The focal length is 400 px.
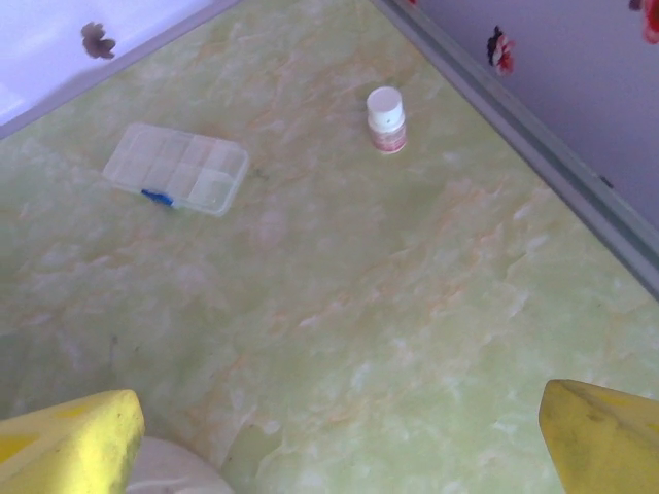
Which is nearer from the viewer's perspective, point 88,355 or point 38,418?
point 38,418

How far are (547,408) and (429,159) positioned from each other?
0.871 ft

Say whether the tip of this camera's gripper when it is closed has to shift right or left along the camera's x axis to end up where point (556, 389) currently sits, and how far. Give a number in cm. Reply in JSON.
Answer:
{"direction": "right", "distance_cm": 4.7}

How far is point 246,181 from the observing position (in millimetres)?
358

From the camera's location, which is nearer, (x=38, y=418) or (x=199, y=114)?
(x=38, y=418)

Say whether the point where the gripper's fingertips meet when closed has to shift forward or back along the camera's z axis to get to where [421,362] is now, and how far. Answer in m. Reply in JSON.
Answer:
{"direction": "forward", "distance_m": 0.182}

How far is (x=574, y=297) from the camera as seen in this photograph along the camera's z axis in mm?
270

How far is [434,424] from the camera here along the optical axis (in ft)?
0.85

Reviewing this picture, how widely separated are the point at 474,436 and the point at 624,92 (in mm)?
253

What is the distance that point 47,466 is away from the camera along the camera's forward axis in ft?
0.22

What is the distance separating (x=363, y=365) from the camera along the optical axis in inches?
11.07

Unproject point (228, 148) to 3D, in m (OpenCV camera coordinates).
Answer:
(-0.091, -0.086, 0.348)

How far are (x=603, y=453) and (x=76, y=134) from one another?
1.652 ft

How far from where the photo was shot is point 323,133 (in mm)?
361

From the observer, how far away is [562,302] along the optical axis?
27.1 centimetres

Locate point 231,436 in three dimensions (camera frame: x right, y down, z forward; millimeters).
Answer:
(-71, 133, 281)

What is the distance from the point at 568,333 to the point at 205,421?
0.26 m

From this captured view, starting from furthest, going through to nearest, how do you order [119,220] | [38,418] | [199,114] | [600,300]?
[199,114], [119,220], [600,300], [38,418]

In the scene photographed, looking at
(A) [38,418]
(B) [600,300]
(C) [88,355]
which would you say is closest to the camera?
(A) [38,418]

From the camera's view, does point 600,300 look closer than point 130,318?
Yes

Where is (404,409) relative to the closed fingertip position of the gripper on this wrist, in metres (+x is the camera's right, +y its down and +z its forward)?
(0.046, 0.071, 0.173)

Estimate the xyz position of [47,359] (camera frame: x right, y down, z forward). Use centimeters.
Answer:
(-23.8, 9.4, 33.2)

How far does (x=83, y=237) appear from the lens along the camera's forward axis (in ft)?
1.22

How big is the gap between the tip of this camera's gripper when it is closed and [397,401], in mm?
193

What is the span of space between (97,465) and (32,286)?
364mm

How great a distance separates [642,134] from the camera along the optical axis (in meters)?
0.28

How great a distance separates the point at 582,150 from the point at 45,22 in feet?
1.74
